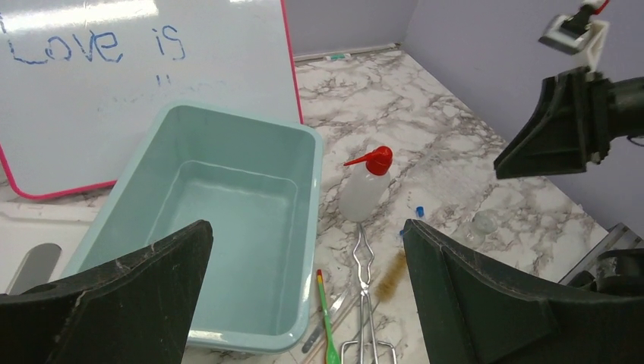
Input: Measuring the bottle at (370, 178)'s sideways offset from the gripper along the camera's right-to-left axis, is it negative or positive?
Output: Negative.
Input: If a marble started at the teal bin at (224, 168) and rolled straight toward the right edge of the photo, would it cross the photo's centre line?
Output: Yes.
